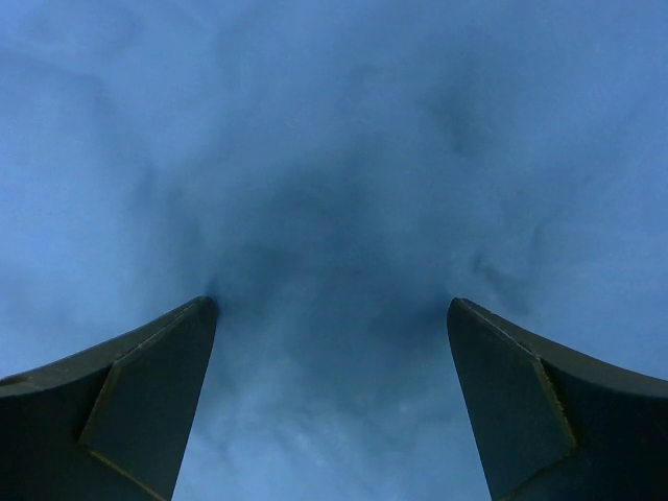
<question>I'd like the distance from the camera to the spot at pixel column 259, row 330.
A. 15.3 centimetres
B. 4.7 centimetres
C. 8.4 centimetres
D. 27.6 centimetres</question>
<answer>A</answer>
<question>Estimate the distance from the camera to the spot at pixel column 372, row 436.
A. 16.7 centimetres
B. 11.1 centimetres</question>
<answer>A</answer>
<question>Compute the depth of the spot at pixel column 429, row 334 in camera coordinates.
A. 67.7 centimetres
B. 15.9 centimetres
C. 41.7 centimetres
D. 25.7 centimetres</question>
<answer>B</answer>
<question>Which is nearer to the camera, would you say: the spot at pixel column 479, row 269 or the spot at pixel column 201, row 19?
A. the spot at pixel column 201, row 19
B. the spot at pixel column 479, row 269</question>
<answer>A</answer>
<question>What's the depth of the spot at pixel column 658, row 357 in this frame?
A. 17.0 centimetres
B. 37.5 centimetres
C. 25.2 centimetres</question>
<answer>A</answer>
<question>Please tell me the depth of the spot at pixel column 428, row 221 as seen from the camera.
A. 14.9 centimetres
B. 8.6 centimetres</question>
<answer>A</answer>
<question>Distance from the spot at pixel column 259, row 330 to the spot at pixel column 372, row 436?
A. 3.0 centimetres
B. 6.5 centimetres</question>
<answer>B</answer>
